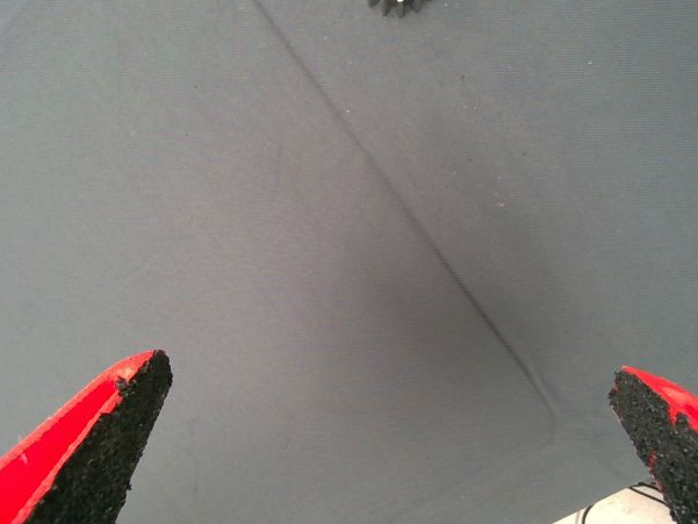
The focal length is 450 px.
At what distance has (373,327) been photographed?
0.876 feet

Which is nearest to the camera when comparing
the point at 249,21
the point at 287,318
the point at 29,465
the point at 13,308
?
the point at 29,465

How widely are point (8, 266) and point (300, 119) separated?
21.1cm

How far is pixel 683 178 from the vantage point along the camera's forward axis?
0.232 meters

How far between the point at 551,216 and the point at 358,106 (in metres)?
0.120

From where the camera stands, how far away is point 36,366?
0.985 feet

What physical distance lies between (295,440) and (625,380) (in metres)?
0.236

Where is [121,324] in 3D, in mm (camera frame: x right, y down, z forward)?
(-145, 40, 286)

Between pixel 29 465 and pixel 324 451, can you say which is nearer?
pixel 29 465

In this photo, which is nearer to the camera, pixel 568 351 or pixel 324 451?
pixel 568 351

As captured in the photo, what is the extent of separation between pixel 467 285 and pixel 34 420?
1.006 ft

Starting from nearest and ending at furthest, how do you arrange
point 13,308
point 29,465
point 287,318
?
point 29,465, point 287,318, point 13,308

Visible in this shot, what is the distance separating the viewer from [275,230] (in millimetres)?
262

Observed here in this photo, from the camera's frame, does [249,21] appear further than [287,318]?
No

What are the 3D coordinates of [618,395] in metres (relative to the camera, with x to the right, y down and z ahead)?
(0.058, 0.029, 0.095)

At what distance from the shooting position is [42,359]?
298 millimetres

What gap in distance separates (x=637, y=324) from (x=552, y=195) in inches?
3.48

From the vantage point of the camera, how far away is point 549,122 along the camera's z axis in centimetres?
23.4

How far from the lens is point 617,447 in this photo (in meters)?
0.265

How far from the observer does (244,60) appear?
0.800 ft

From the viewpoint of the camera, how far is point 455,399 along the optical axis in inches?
10.65

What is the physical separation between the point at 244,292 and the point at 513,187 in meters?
0.165

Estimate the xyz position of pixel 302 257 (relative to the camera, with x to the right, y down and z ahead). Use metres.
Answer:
(-0.027, -0.003, 0.263)
